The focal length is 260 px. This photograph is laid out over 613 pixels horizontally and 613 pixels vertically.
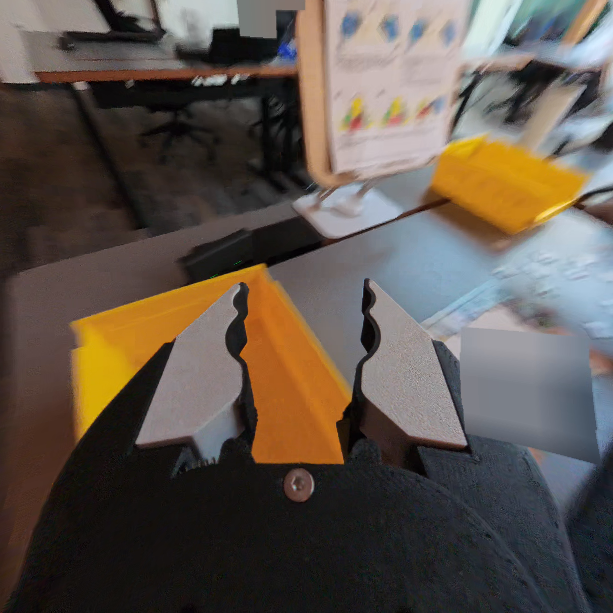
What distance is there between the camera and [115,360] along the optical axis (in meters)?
0.299

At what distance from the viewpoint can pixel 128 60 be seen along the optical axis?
1127 mm

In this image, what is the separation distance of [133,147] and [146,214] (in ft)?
3.498

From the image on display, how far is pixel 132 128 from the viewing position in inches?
97.56

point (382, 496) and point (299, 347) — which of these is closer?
point (382, 496)

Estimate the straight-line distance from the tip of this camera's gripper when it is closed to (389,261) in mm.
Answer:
412

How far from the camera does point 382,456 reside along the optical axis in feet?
0.227

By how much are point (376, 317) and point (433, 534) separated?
6.8 centimetres

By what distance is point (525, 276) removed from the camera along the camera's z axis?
525 millimetres

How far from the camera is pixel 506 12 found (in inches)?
186.72

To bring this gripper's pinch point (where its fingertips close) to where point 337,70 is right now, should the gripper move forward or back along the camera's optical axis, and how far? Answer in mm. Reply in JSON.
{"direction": "forward", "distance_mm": 213}

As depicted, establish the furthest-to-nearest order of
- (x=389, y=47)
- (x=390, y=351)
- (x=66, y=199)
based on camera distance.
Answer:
(x=66, y=199) > (x=389, y=47) > (x=390, y=351)

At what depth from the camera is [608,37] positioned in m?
3.473

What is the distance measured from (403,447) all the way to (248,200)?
80.65 inches

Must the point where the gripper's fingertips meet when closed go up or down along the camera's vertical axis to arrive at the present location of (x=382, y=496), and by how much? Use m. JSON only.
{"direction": "down", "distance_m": 0.050}

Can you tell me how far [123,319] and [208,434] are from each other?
0.944 feet

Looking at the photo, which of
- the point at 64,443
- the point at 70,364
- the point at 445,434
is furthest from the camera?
the point at 70,364

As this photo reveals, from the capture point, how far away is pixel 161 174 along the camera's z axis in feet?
6.580

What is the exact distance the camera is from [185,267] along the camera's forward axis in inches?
15.46

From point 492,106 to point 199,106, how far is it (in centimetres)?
422.8

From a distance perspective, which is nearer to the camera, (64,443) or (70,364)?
(64,443)

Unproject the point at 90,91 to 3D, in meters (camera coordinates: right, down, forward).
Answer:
(-0.892, -0.888, 1.063)

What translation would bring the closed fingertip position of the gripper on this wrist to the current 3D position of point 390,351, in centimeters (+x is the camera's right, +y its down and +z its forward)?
(2.9, 3.0, -6.6)

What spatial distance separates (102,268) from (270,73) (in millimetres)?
1408

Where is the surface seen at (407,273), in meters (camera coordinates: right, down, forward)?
(0.198, -0.065, 0.502)

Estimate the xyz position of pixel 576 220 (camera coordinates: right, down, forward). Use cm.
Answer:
(71.7, -22.9, 68.4)
